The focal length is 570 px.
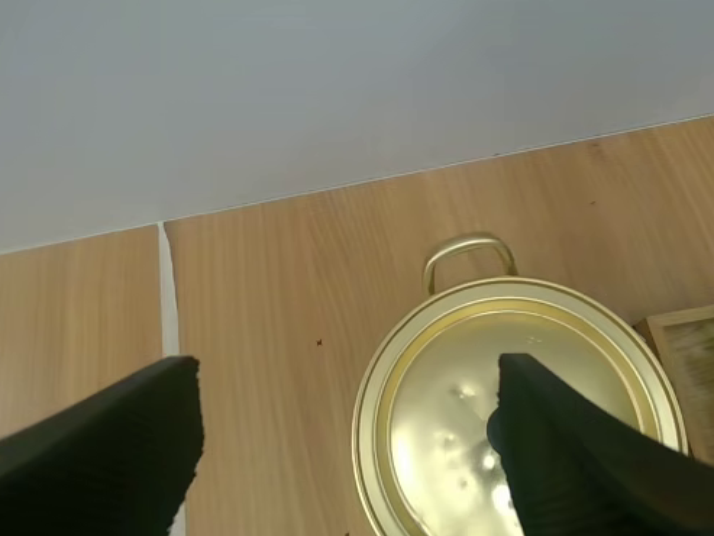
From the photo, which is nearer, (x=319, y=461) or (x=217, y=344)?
(x=319, y=461)

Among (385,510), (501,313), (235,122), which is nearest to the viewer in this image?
(385,510)

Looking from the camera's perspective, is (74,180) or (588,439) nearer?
(588,439)

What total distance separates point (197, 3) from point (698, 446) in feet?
1.180

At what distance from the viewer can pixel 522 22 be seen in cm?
29.4

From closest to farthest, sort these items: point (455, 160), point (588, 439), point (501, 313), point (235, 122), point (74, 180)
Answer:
point (588, 439) < point (501, 313) < point (235, 122) < point (74, 180) < point (455, 160)

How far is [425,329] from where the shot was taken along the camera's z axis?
1.036 feet

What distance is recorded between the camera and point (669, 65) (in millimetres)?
347

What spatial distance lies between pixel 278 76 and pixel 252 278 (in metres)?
0.163

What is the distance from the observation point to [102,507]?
0.287 ft

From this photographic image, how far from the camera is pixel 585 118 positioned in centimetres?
39.3

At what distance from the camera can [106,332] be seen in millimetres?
424

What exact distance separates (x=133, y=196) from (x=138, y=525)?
13.74 inches

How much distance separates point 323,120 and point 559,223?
186 mm

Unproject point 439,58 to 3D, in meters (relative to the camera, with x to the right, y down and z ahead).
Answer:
(0.047, -0.120, 0.313)

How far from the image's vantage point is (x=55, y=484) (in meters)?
0.077

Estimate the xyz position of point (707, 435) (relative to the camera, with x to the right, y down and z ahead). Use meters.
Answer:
(0.215, 0.104, 0.332)

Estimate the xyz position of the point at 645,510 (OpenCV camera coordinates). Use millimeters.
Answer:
(30, 25, 57)

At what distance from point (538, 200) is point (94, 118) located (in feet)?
0.973

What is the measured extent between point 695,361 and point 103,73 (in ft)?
1.266

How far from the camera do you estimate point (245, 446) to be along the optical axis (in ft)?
1.249

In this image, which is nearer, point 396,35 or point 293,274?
point 396,35

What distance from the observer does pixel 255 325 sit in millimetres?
409
